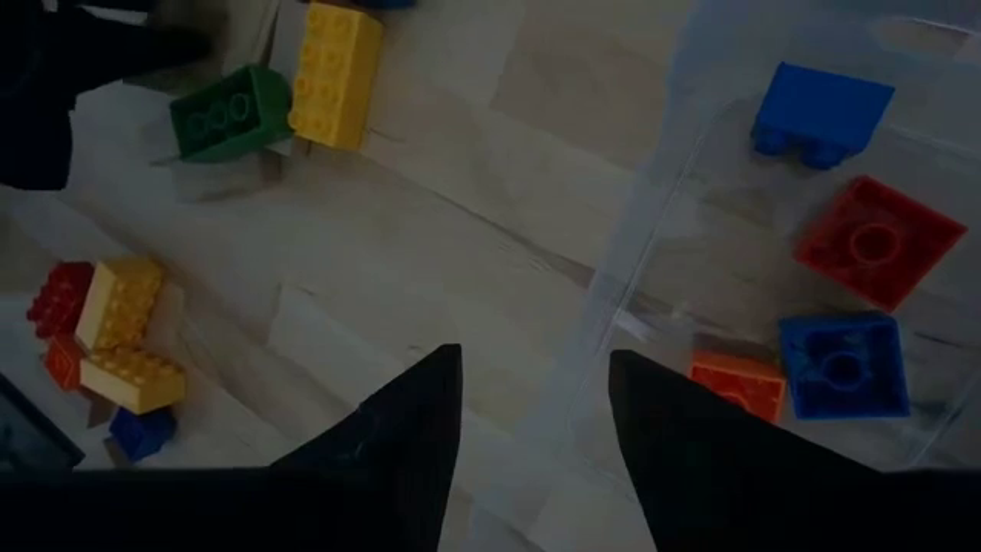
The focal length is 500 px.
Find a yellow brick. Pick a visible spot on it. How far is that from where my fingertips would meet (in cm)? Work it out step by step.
Where the fingertips would meet: at (542, 363), depth: about 10.9 cm
Yellow brick: at (342, 40), depth: about 23.6 cm
Ahead = object depth - fingertip depth = 23.6 - 10.9 = 12.7 cm
Right of the fingertips: about -8.3 cm
Down from the fingertips: about -13.2 cm
Distance = sqrt(ahead^2 + right^2 + down^2) = sqrt(12.7^2 + (-8.3)^2 + (-13.2)^2) = 20.1 cm
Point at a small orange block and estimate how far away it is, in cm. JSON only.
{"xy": [747, 382], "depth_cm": 17.5}
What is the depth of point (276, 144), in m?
0.265
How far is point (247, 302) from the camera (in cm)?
31.1
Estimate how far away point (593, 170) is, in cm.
21.5
